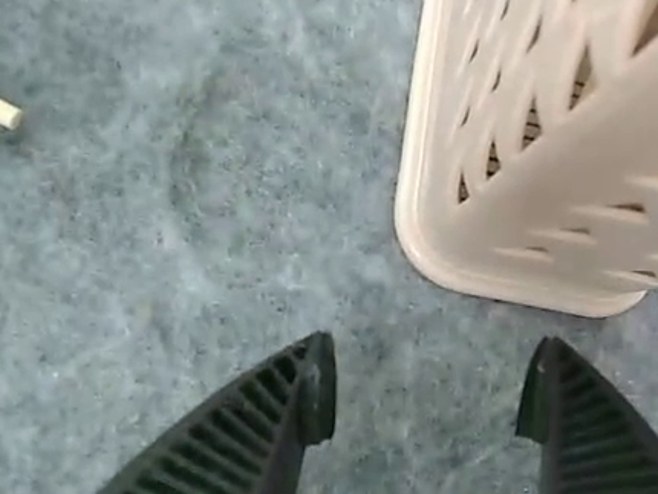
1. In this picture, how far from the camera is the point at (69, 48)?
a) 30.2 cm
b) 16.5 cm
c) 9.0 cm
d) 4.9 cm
b
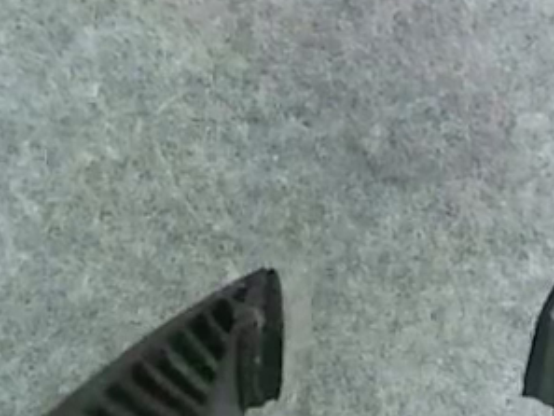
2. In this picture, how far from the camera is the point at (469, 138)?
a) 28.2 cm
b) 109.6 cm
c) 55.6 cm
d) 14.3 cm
a
